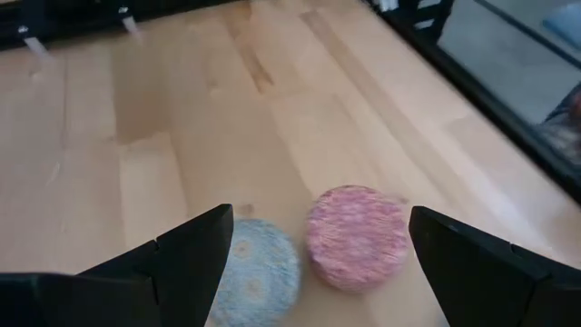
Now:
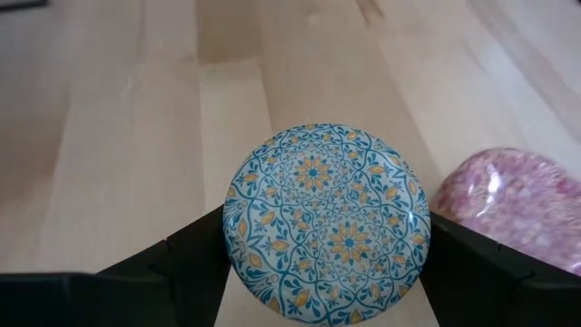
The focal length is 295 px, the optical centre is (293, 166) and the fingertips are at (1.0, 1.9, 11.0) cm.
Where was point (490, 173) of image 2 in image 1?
[333, 206]
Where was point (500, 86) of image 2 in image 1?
[363, 130]
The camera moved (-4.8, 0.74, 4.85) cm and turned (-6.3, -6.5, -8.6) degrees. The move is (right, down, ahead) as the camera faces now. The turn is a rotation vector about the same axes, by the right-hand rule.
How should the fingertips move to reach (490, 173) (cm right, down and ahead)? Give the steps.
In image 1: (333, 206)
Lens distortion: small
With the camera's turn undone = (333, 206) rotated by (6.3, 6.5, 8.6) degrees = (363, 182)
Parallax in x = 363 - 490 = -127 px
Pixels from centre = 363 - 293 = 70 px
Depth = (focal length × move right - pixels from centre × move ahead) / parallax = (295 × (-4.8) - 70 × 4.85) / (-127) = (-1416 - 339.5) / (-127) = -1755.5 / (-127) = 13.8 cm
Right of the camera = (x - centre x) × depth / focal length = (490 - 293) × 13.8 / 295 = 9.2 cm
Down from the camera = (y - centre y) × depth / focal length = (173 - 166) × 13.8 / 295 = 0.3 cm
Offset = (right, down, depth) - fingertips = (9.2, 0.3, 13.8) - (1.0, 1.9, 11.0) = (8.2, -1.6, 2.8) cm
Between the fingers? no
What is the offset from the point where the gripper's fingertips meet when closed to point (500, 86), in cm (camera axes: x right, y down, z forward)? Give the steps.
In image 1: (363, 130)
Lens distortion: small
With the camera's turn undone = (363, 130) rotated by (6.3, 6.5, 8.6) degrees = (408, 109)
Parallax in x = 408 - 500 = -92 px
Pixels from centre = 408 - 293 = 115 px
Depth = (focal length × move right - pixels from centre × move ahead) / parallax = (295 × (-4.8) - 115 × 4.85) / (-92) = (-1416 - 557.75) / (-92) = -1973.75 / (-92) = 21.5 cm
Right of the camera ≈ 15.3 cm
Down from the camera ≈ -5.9 cm
Offset = (right, down, depth) - fingertips = (15.3, -5.9, 21.5) - (1.0, 1.9, 11.0) = (14.3, -7.8, 10.5) cm
Between the fingers? no
